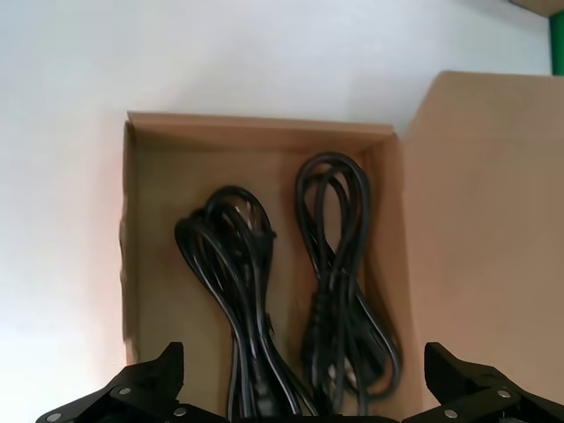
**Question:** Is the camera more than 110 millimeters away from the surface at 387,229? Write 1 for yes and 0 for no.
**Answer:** 1

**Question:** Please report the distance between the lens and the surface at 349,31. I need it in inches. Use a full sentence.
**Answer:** The surface at 349,31 appears at a camera distance of 12.1 inches.

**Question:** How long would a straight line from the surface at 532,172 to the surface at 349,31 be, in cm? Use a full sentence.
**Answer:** In the real scene, the surface at 532,172 and the surface at 349,31 are separated by 19.0 centimeters, point to point.

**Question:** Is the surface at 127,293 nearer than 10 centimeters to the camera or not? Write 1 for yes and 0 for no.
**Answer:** 0

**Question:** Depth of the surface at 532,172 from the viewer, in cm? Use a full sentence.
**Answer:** The surface at 532,172 is at a depth of 25.5 centimeters.

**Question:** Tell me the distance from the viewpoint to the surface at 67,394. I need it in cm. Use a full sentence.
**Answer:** Seen from the camera, the surface at 67,394 lies at a depth of 21.6 centimeters.

